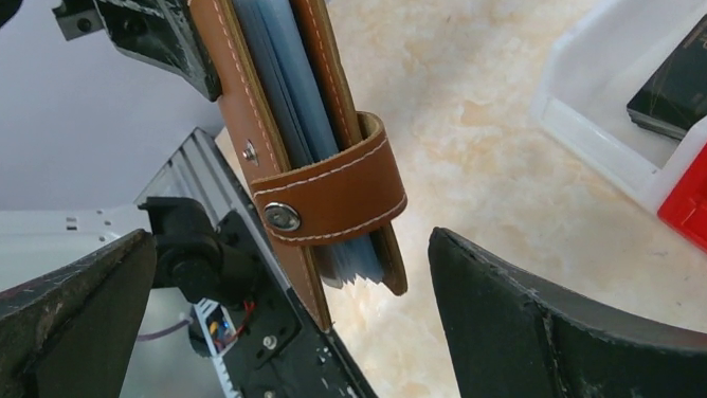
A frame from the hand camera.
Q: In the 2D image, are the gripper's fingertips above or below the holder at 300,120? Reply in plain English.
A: In the 2D image, the gripper's fingertips are below the holder at 300,120.
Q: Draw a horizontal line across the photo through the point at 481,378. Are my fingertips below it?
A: No.
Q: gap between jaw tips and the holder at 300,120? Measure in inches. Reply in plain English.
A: Around 1.8 inches, I'd say.
